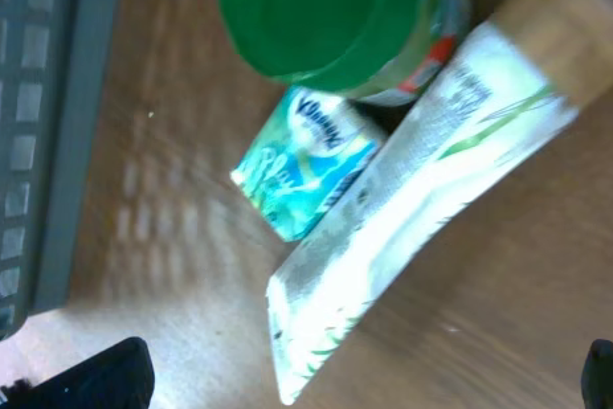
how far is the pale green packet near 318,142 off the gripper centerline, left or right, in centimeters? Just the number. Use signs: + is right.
-2.1
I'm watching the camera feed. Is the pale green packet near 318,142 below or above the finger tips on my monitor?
above
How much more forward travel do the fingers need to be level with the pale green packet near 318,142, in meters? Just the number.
0.121
